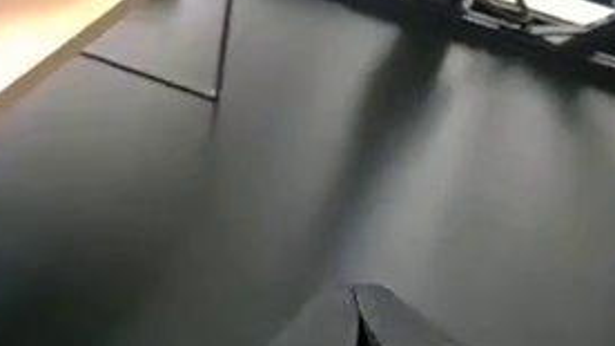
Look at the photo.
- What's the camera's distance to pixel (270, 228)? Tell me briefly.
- It's about 46.6 centimetres away.
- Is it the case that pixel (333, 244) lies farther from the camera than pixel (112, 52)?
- no
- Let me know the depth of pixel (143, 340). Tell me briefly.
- It's about 38.4 centimetres away.
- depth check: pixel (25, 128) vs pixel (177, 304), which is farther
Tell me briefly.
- Looks like pixel (25, 128).
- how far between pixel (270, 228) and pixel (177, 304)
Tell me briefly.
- 8.7 centimetres or so.
